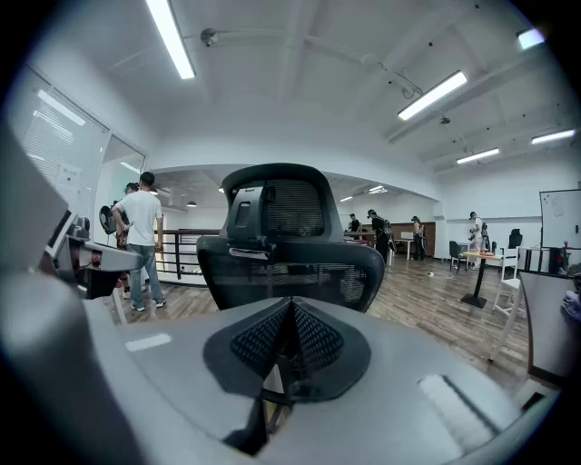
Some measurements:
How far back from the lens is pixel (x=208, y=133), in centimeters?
194.8 cm
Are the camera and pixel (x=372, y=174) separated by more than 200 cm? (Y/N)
Y
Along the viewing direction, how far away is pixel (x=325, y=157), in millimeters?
2378 mm
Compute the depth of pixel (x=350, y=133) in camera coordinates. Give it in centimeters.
245.1 cm
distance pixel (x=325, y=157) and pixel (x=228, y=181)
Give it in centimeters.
251.1 cm
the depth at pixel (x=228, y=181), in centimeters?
35.5 cm
